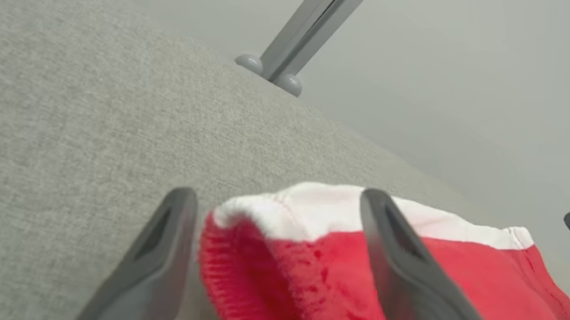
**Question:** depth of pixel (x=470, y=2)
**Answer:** Depth: 0.558m.

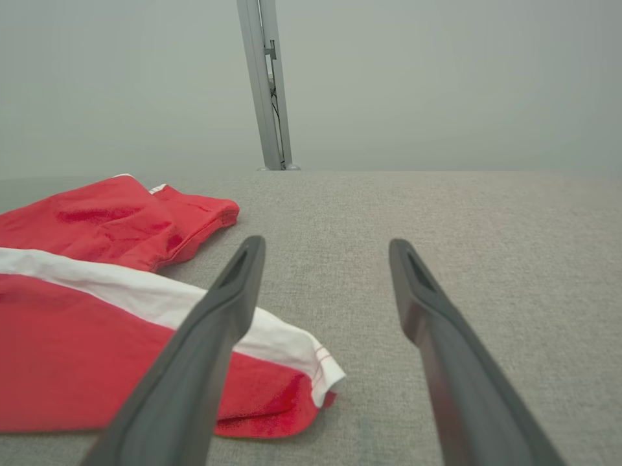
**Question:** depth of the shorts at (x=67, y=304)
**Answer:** Depth: 0.197m.

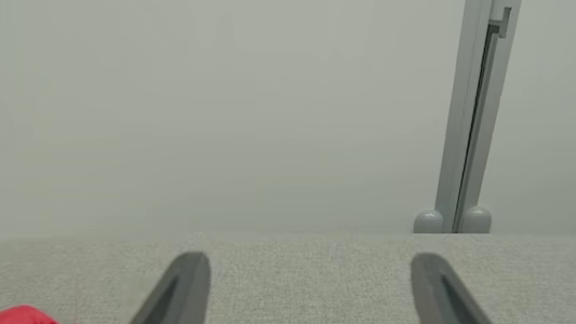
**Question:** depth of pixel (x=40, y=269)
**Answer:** Depth: 0.391m.

